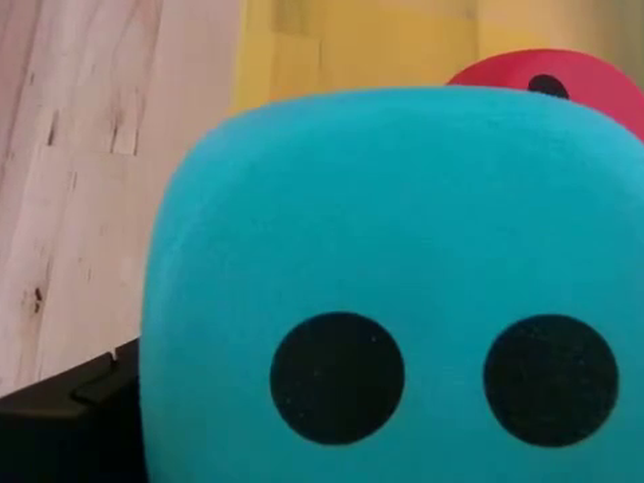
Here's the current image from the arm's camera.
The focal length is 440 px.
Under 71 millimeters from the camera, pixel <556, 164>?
Yes
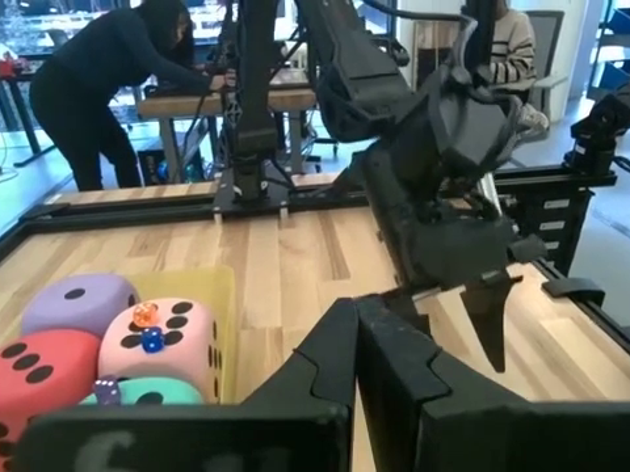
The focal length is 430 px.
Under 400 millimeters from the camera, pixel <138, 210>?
No
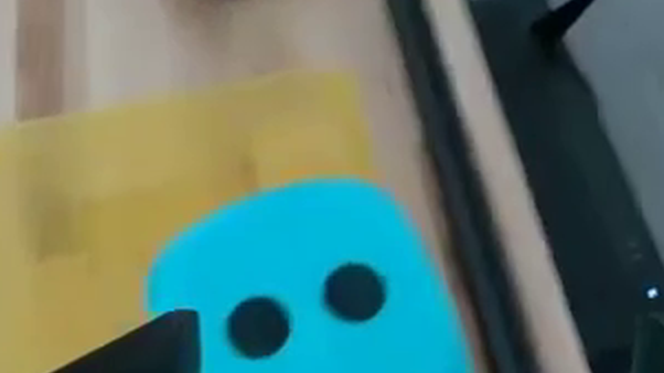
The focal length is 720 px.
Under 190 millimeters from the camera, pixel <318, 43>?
No
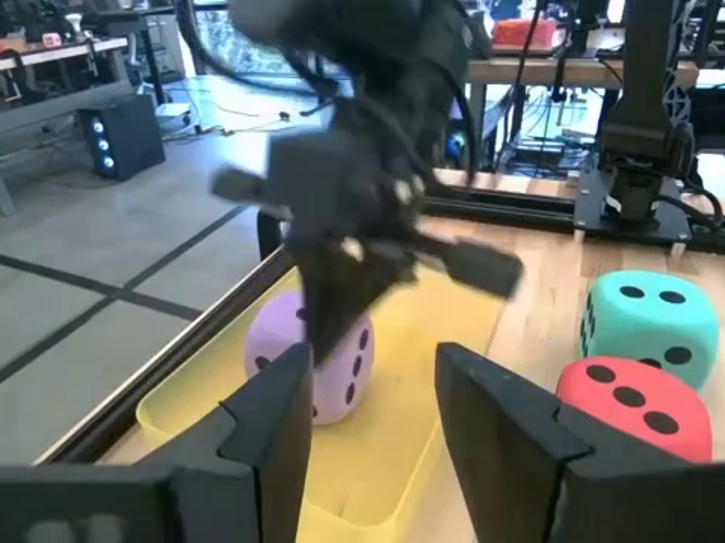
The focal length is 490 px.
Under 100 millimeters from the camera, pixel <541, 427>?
Yes
